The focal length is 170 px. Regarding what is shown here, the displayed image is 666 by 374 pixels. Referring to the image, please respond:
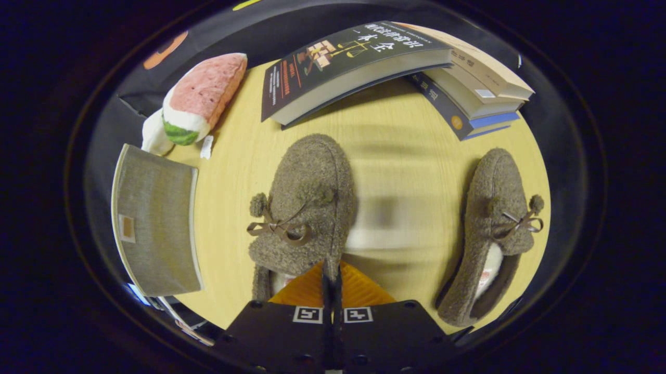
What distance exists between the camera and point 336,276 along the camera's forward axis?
0.108m

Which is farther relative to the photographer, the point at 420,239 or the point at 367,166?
the point at 367,166

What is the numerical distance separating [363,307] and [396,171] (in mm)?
164

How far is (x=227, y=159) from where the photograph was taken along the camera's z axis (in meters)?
0.232

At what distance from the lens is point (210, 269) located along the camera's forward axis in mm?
189

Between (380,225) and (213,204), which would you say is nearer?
(380,225)

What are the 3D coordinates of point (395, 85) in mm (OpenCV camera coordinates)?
(97, -201, 215)

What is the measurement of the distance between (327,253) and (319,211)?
42 millimetres

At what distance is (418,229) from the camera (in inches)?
6.43

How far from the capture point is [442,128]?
188 millimetres

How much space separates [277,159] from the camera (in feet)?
0.710

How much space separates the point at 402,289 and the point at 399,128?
230mm

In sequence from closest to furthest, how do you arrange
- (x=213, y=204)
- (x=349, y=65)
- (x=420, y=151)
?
(x=349, y=65) < (x=420, y=151) < (x=213, y=204)

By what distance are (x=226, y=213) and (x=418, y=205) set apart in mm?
259

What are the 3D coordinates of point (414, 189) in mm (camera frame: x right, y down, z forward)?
(88, -1, 177)

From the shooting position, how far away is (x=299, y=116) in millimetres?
209

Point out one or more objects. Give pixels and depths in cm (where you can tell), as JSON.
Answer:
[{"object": "grey fabric storage box", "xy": [156, 218]}, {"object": "round light-wood table", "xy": [406, 156], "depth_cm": 18.9}, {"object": "plush watermelon slice", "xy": [200, 98]}, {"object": "fuzzy brown slipper", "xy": [307, 208], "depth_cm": 14.5}]

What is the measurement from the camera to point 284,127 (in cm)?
22.3
